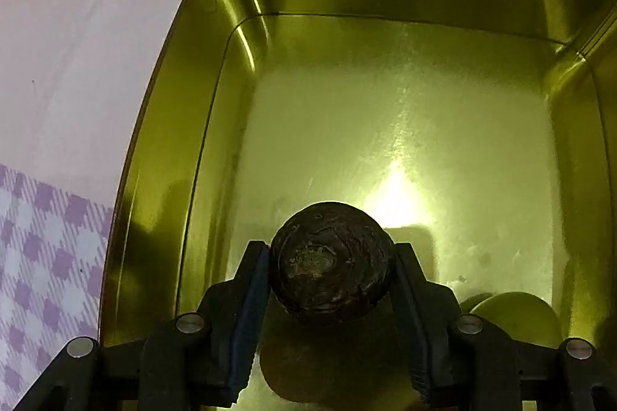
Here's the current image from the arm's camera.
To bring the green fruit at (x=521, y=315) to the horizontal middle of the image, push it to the left.
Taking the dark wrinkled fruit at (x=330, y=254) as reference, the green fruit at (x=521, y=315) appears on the right side in the photo.
